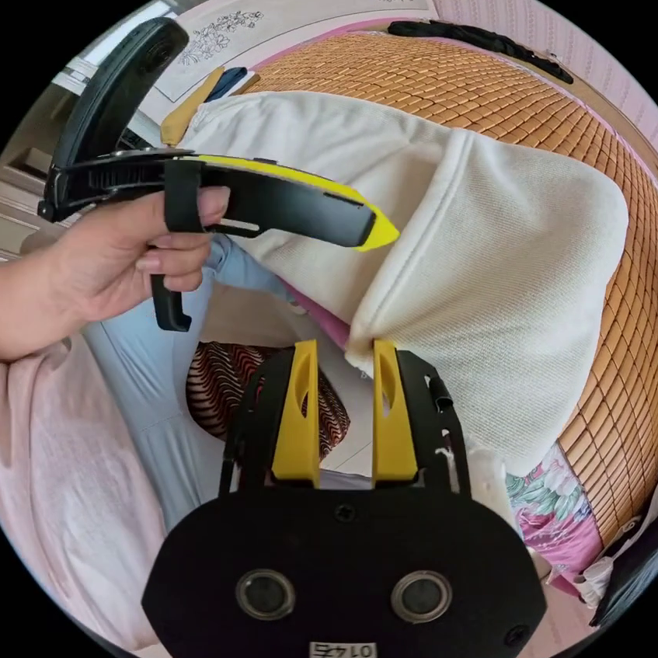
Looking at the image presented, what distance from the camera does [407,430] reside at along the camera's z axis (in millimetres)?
67

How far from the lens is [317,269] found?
20.7 cm

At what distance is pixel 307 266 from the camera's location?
0.693 feet

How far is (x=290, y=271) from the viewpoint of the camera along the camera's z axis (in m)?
0.220

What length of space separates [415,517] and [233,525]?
0.046 meters

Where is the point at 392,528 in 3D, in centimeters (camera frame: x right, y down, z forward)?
(1.4, 4.7, 3.6)

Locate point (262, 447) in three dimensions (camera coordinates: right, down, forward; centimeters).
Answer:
(-2.3, 3.9, 6.4)

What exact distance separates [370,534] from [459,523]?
23 millimetres

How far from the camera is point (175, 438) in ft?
0.684

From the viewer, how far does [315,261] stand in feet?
0.682

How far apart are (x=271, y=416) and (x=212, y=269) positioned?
42.2 cm

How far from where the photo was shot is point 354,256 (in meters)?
0.190

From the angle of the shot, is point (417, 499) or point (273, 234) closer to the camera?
point (417, 499)

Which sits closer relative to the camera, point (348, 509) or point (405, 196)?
point (348, 509)

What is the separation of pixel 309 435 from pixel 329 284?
0.154m

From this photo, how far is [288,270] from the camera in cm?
22.1

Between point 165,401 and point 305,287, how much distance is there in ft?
0.784

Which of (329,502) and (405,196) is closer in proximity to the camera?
(329,502)

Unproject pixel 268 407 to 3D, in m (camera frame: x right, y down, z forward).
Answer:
(-0.024, 0.030, 0.078)

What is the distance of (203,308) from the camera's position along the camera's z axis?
14.06 inches
